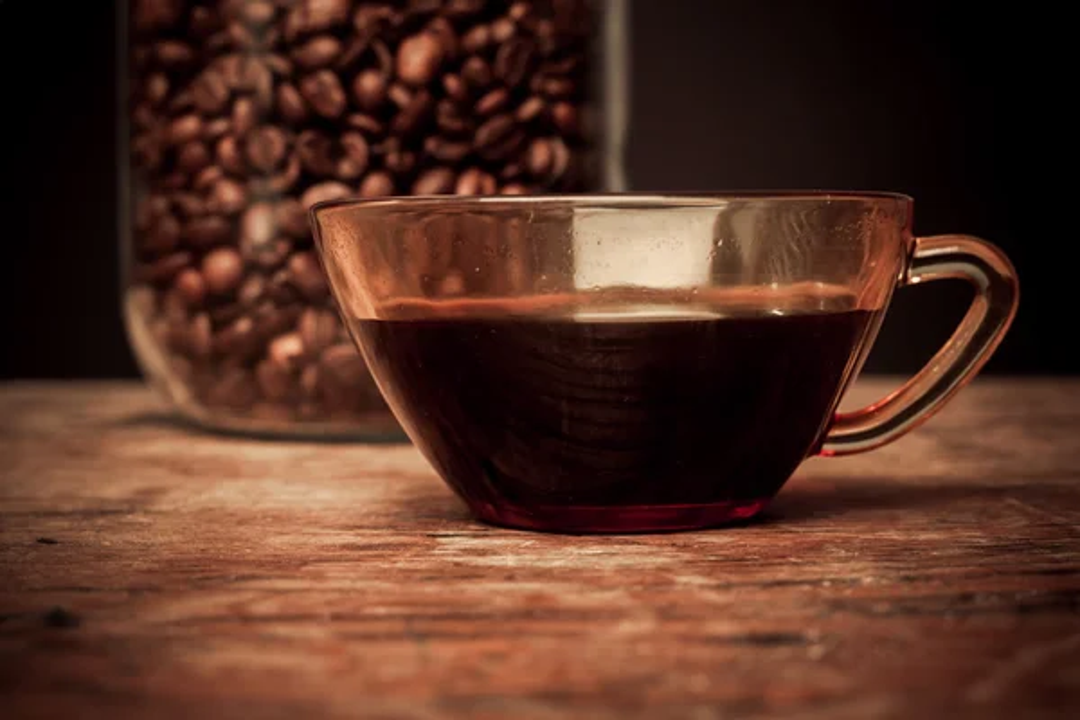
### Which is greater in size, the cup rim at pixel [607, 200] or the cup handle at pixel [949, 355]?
the cup rim

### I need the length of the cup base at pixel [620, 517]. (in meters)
0.049 m

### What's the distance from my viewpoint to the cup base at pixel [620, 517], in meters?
0.362 m

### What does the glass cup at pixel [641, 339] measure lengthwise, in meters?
0.105 m

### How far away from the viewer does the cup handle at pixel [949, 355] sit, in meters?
0.382 m

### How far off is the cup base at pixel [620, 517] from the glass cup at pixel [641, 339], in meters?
0.033 m

